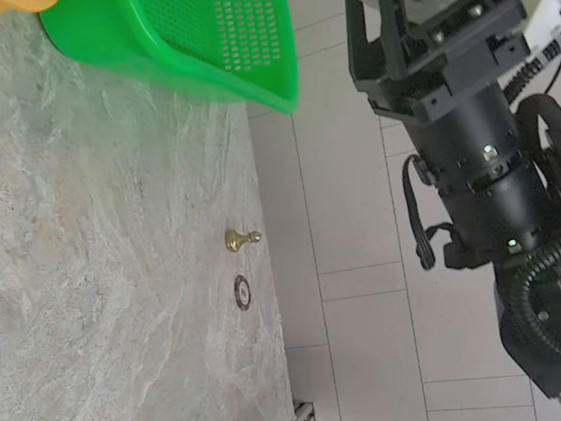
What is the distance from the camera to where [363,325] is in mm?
774

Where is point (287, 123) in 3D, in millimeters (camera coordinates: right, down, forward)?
(5, -113, 800)

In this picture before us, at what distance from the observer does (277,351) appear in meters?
0.708

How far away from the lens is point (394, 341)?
0.761m

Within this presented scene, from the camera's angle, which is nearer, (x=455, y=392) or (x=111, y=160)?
(x=111, y=160)

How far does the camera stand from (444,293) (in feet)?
2.418

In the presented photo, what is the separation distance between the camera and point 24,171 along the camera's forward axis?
0.347 meters

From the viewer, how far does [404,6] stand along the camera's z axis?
0.999 ft

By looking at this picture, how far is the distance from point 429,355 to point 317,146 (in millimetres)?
307

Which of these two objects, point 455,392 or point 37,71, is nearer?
point 37,71

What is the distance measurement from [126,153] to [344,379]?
48.1cm

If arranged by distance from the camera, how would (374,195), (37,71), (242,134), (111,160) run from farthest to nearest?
(374,195) → (242,134) → (111,160) → (37,71)

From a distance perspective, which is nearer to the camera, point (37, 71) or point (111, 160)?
point (37, 71)

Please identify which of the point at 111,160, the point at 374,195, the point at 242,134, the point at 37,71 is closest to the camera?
the point at 37,71

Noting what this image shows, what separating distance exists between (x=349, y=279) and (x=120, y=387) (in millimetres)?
438

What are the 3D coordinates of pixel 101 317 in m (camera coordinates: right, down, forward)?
(-0.134, 0.075, 0.391)

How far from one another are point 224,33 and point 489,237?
0.421 metres

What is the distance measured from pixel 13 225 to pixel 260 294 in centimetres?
39.4

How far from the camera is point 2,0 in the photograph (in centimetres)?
27.1

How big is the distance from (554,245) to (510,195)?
38mm

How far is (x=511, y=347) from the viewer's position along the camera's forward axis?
362mm

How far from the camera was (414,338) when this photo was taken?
751 millimetres

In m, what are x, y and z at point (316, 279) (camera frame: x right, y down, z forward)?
(0.047, 0.097, 0.794)
